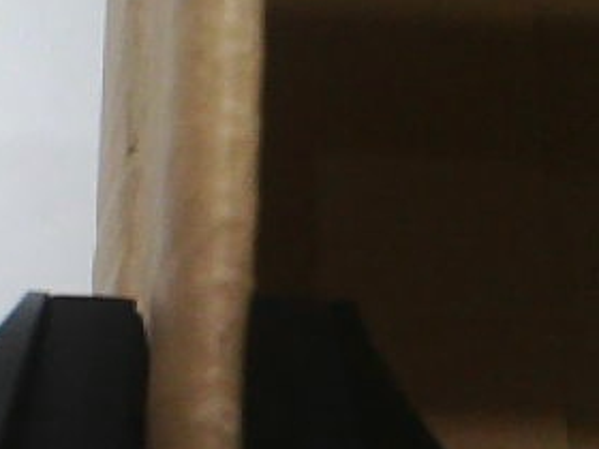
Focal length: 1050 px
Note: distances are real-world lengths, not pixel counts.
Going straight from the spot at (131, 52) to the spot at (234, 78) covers 0.094 m.
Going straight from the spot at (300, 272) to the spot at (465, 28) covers 0.108 m.
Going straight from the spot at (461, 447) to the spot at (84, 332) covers 0.242 m.
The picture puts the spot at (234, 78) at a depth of 0.098 m.
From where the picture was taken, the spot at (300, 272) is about 0.332 m away.
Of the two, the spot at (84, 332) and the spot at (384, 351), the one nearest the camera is the spot at (84, 332).
